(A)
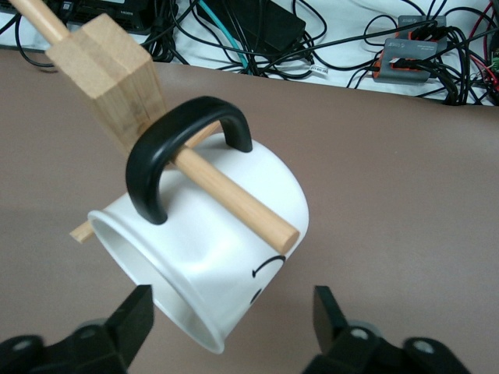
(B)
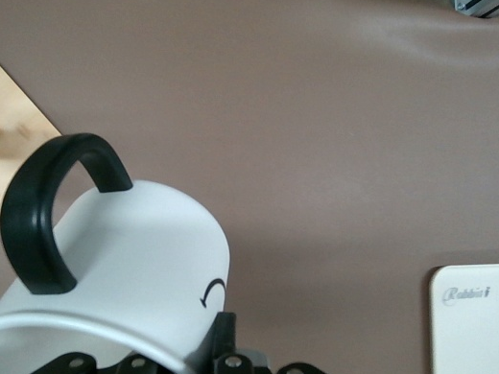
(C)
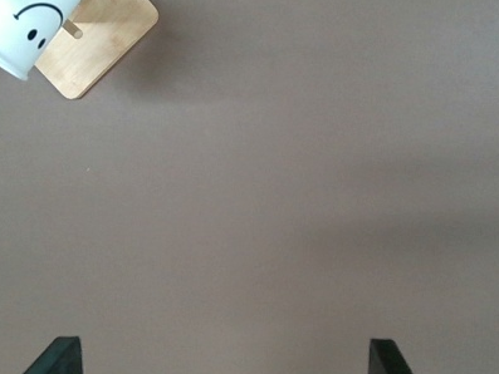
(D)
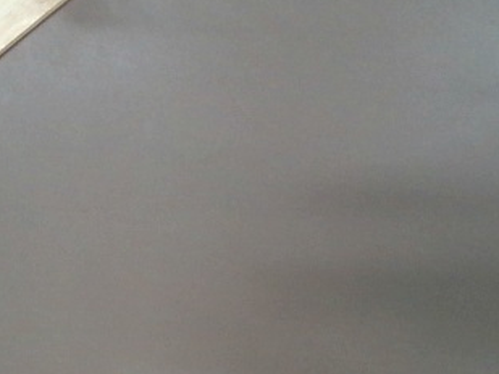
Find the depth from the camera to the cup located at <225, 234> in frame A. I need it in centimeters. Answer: The cup located at <225, 234> in frame A appears at a camera distance of 13.5 cm.
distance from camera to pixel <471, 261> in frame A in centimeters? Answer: Pixel <471, 261> in frame A has a depth from the camera of 45.0 cm.
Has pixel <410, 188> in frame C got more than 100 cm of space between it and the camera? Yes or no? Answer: No.
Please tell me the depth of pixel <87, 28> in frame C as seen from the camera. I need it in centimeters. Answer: The scene depth at pixel <87, 28> in frame C is 60.3 cm.
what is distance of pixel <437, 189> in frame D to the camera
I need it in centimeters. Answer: Pixel <437, 189> in frame D sits 64.1 cm from the camera.
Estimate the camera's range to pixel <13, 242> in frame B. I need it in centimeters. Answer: Relative to the camera, pixel <13, 242> in frame B sits at a depth of 10.8 cm.
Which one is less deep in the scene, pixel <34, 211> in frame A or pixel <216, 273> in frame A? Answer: Comparing pixel <34, 211> in frame A and pixel <216, 273> in frame A, the smaller distance from the camera belongs to pixel <216, 273> in frame A.
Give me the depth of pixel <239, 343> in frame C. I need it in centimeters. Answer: The estimated depth of pixel <239, 343> in frame C from the camera is 66.6 cm.
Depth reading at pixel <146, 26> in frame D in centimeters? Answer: In camera coordinates, pixel <146, 26> in frame D has a depth of 61.0 cm.
